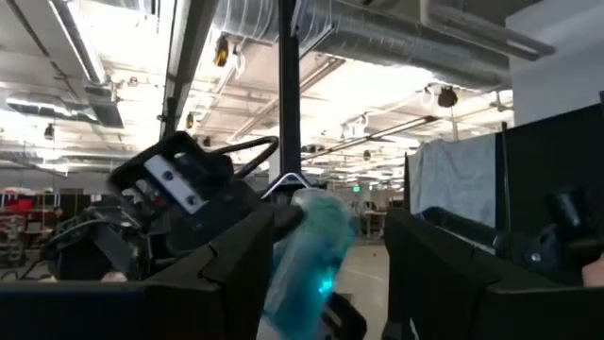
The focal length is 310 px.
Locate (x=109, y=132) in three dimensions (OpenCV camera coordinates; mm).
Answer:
(-3035, -618, 4715)

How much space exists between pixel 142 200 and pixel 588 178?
192.0cm

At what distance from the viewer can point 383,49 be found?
274.5 centimetres

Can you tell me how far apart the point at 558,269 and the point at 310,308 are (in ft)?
1.82

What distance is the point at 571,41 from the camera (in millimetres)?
2614

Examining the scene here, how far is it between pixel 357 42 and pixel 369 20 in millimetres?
191

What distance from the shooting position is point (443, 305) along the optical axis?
7.1 centimetres

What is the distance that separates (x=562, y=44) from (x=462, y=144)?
1535mm

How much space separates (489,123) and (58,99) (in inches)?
231.93

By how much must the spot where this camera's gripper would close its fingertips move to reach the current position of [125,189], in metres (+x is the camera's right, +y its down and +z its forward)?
(-0.117, -0.009, 0.073)

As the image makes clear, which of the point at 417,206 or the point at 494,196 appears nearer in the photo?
the point at 494,196

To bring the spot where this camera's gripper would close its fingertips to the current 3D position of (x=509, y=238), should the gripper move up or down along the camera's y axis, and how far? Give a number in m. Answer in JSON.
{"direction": "down", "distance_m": 0.093}

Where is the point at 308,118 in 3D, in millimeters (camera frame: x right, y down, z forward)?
(63, -848, 4824)

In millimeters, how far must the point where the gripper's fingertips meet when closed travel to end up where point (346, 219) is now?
15

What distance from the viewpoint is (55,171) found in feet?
14.46

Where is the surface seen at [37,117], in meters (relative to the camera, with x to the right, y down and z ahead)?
(-3.827, -0.786, 4.335)

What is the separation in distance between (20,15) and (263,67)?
2464mm

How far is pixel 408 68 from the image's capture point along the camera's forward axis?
9.978 feet

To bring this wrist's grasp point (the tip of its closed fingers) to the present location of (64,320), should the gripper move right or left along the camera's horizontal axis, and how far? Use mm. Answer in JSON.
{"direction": "left", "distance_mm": 39}

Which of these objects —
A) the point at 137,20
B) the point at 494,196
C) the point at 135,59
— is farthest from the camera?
the point at 135,59

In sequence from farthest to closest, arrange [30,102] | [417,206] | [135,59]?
1. [30,102]
2. [135,59]
3. [417,206]

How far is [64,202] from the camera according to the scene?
14.076 ft

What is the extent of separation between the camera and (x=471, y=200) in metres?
2.08

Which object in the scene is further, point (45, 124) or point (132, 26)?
point (45, 124)

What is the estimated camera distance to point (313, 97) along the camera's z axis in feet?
13.90

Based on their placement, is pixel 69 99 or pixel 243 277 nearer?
pixel 243 277

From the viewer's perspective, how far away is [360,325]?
8.10 inches
